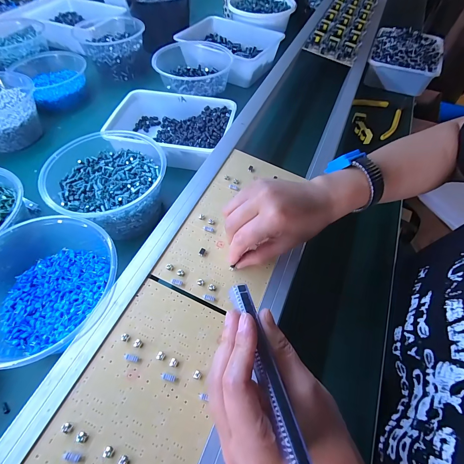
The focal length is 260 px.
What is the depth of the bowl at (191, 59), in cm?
52.9
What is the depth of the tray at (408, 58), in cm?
59.6
